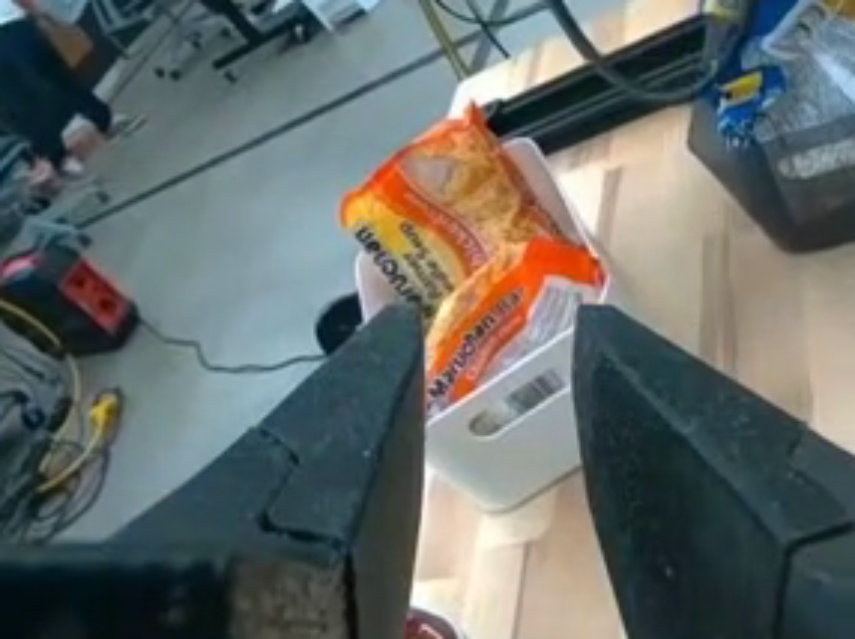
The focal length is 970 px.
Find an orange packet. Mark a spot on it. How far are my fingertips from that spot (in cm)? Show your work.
Where the fingertips would meet: at (502, 345), depth ~ 11.0 cm
Orange packet: at (440, 210), depth ~ 57.1 cm
Forward = object depth - fingertip depth = 57.1 - 11.0 = 46.1 cm
Right of the fingertips ~ 0.7 cm
Down from the fingertips ~ 0.1 cm
Distance = sqrt(forward**2 + right**2 + down**2) = sqrt(46.1**2 + 0.7**2 + 0.1**2) = 46.1 cm
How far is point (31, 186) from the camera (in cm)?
437.2
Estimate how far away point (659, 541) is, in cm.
7.9
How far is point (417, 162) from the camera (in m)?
0.57
